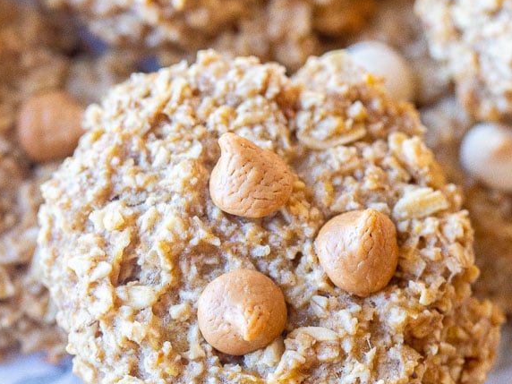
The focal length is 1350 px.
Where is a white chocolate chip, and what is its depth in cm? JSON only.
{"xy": [502, 157], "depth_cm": 19.0}
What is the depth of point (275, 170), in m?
0.17
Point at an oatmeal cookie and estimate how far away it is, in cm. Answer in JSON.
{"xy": [276, 244], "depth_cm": 16.8}
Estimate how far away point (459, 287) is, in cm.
17.1
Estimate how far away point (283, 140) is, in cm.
17.3
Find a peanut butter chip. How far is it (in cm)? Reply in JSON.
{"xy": [358, 251], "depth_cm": 16.3}
